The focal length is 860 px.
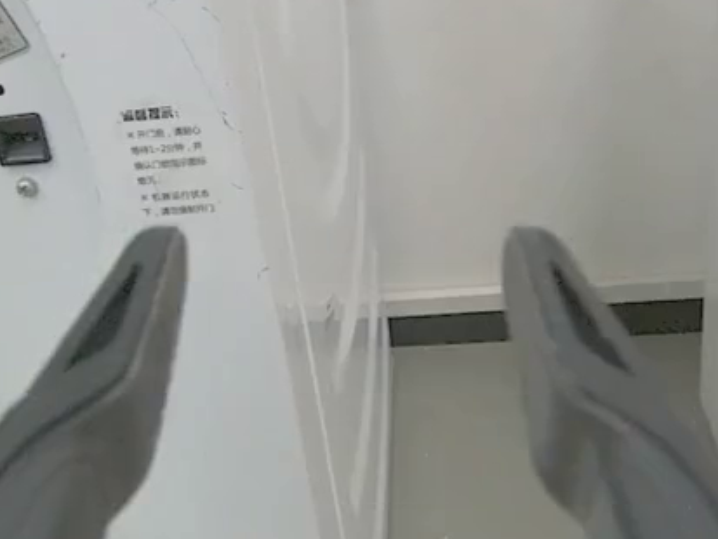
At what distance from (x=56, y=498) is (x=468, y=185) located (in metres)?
0.85

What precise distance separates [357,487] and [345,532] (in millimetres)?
74

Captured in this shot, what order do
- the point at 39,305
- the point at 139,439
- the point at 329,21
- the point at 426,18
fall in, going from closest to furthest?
the point at 139,439, the point at 39,305, the point at 329,21, the point at 426,18

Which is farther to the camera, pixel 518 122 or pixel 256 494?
pixel 518 122

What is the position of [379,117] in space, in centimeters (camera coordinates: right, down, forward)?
(2.2, -15.8, 87.4)

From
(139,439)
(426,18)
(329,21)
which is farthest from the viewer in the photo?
(426,18)

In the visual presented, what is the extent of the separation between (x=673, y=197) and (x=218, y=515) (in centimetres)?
63.9

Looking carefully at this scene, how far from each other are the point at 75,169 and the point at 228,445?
14.6 centimetres

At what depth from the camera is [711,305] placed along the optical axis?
0.75 m

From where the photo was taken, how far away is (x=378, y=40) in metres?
0.83

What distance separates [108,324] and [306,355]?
328 mm

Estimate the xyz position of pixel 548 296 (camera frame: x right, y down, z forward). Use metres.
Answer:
(0.023, 0.003, 0.102)

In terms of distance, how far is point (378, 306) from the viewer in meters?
0.87

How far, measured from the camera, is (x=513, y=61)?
832 mm

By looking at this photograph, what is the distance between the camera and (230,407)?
0.39 metres

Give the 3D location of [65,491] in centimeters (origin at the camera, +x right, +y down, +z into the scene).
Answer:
(-2.6, 2.0, 7.7)

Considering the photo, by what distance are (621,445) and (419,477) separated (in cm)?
77.4

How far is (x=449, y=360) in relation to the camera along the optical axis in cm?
98.5

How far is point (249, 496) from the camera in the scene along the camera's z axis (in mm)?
419

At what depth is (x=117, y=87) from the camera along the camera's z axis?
31.6 centimetres

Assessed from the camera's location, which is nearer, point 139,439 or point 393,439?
point 139,439

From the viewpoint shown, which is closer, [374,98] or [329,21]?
[329,21]

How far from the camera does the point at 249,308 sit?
0.36 metres
